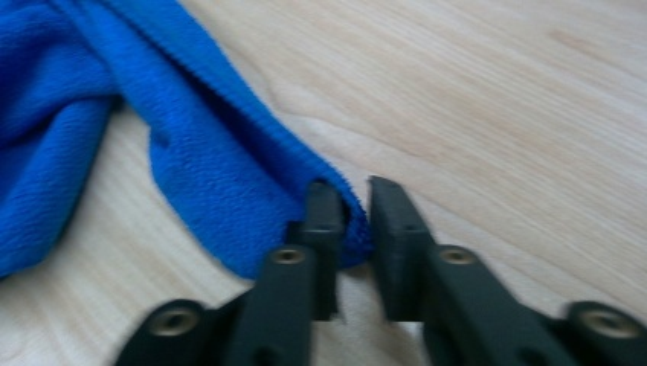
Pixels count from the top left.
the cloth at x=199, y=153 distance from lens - 0.098 meters
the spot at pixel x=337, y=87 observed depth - 0.142 meters
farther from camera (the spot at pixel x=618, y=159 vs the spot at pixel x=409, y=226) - the spot at pixel x=618, y=159
